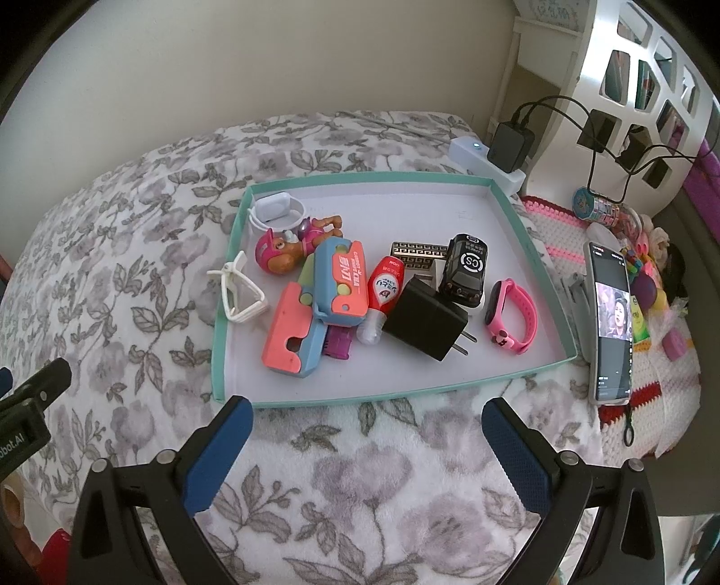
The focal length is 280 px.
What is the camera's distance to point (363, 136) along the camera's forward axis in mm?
365

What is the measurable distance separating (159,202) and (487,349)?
18.23 inches

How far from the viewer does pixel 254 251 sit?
0.26 metres

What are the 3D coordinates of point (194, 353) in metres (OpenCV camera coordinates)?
(-0.150, 0.032, 0.210)

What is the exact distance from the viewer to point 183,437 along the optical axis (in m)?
0.18

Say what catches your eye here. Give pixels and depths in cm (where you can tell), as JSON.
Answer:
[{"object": "power strip", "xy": [473, 150], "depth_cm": 31.6}, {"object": "crocheted mat", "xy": [657, 405]}, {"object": "teal-rimmed white tray", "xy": [234, 252]}, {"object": "black charger", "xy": [425, 319], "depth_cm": 18.8}, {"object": "phone", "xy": [612, 324]}]

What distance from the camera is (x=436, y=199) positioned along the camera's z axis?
0.970 ft

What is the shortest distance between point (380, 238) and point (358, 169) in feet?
0.43

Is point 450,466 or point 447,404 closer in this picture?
point 450,466

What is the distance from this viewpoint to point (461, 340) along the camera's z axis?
0.714 ft

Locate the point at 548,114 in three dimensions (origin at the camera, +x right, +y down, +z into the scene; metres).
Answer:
(0.405, -0.446, 0.384)

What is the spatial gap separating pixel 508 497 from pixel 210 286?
322 mm

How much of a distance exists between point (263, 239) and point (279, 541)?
240mm

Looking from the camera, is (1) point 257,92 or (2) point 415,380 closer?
(2) point 415,380

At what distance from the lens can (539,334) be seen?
220 millimetres

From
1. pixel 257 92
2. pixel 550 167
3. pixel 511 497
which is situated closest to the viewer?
pixel 511 497

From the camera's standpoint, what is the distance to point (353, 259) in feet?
0.69

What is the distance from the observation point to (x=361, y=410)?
0.19m
